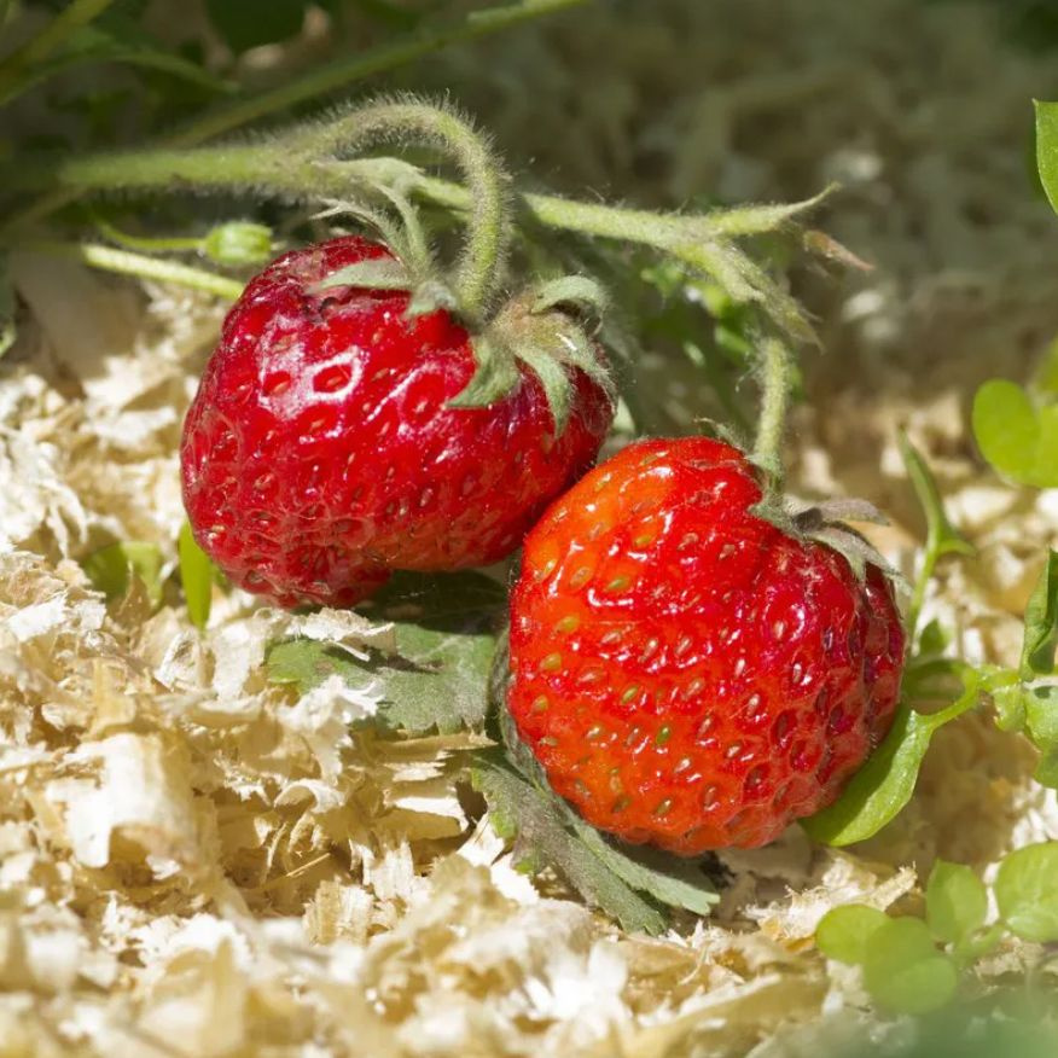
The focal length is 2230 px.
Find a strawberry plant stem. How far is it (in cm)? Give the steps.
Location: (468, 160)
Edges: (356, 109), (504, 251)
Size in the image = √((504 − 356)² + (251 − 109)²) = 205 px
True size ≈ 1.7 cm
Distance from the camera = focal length × true size / size in the image = 2230 × 1.7 / 205 = 18.5 cm
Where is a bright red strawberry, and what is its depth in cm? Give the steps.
Location: (362, 440)
Edges: (189, 418), (591, 461)
Size in the image = √((591 − 189)² + (461 − 418)²) = 404 px
True size ≈ 3.2 cm
Distance from the camera = focal length × true size / size in the image = 2230 × 3.2 / 404 = 17.7 cm
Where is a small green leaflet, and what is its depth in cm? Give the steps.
Location: (422, 652)
Edges: (269, 679), (494, 633)
Size in the image = √((494 − 269)² + (679 − 633)²) = 230 px
True size ≈ 1.9 cm
Distance from the camera = focal length × true size / size in the image = 2230 × 1.9 / 230 = 18.4 cm
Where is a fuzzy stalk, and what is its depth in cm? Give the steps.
Location: (140, 267)
Edges: (27, 243), (242, 289)
Size in the image = √((242 − 27)² + (289 − 243)²) = 220 px
True size ≈ 2.0 cm
Distance from the camera = focal length × true size / size in the image = 2230 × 2.0 / 220 = 20.3 cm
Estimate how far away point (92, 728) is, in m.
0.175
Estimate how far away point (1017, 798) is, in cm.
20.0
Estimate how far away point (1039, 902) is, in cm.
17.1
